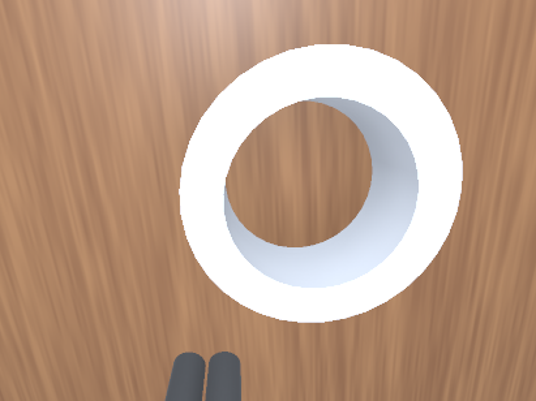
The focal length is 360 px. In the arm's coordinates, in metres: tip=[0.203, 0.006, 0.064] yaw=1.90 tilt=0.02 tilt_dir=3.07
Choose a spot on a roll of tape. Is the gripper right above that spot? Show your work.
Roll of tape: at (387, 214)
Spot straight below the gripper: (216, 262)
Error right in the picture ≈ 0.080 m
Error up in the picture ≈ 0.034 m
Picture right, in the arm's axes = (cos(yaw), sin(yaw)) = (cos(1.90), sin(1.90)) = (-0.323, 0.946)
Picture up, in the arm's axes = (-sin(yaw), cos(yaw)) = (-0.946, -0.323)
Move = error right * picture right + error up * picture up = 0.080 * (-0.323, 0.946) + 0.034 * (-0.946, -0.323) = (-0.058, 0.065) m
Target = tip + move = (0.203, 0.006) + (-0.058, 0.065) = (0.145, 0.071) m
Length of the move = sqrt((-0.058)^2 + 0.065^2) = 0.087 m
Lined up (within 0.02 m)? 0.087 >= 0.02, so no
